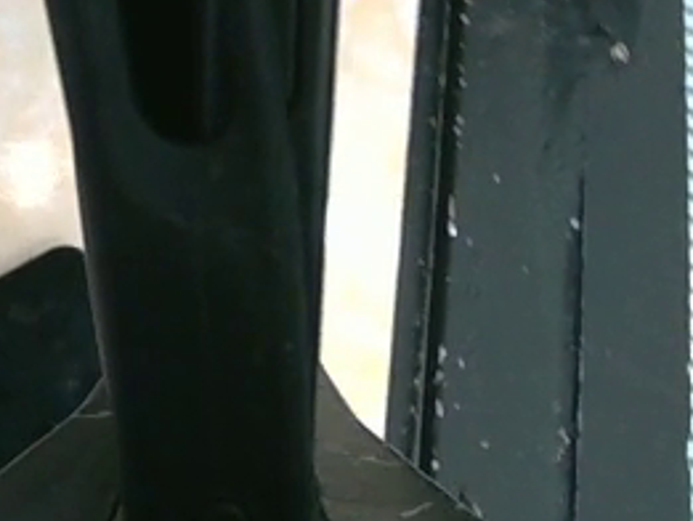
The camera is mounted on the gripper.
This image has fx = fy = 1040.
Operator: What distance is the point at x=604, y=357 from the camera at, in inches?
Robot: 18.3
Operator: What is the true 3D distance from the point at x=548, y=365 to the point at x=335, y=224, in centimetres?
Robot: 10.8
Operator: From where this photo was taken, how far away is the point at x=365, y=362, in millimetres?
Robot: 432
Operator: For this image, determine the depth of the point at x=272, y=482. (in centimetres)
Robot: 6.5
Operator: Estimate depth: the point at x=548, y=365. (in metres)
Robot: 0.455
